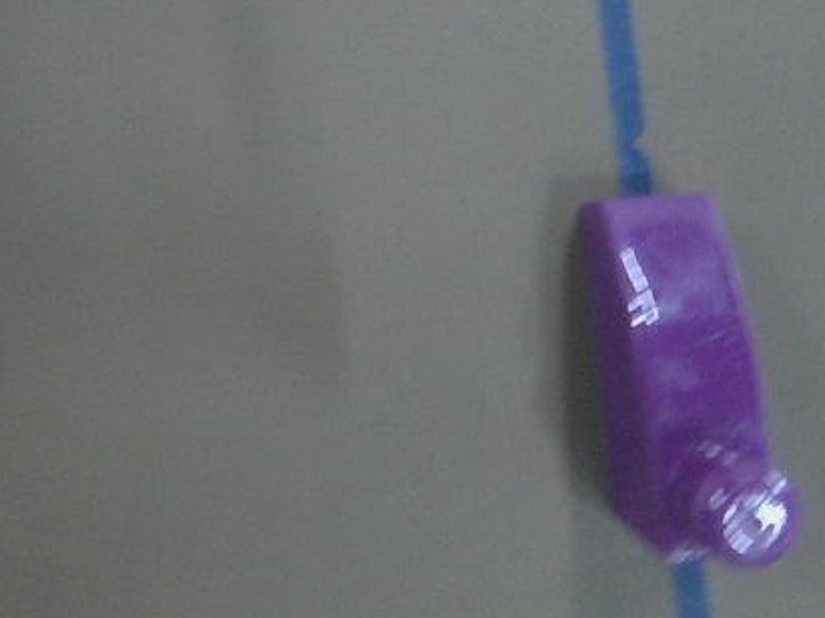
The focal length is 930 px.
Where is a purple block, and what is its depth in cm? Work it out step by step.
Location: (699, 490)
Opposite edges: (675, 197), (710, 553)
Apparent size = √((710 - 675)² + (553 - 197)²) = 358 px
Physical size ≈ 9.2 cm
Depth = focal length · physical size / apparent size = 930 · 9.2 / 358 = 23.9 cm
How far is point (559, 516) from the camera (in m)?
0.27
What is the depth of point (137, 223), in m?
0.26
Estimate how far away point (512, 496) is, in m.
0.27
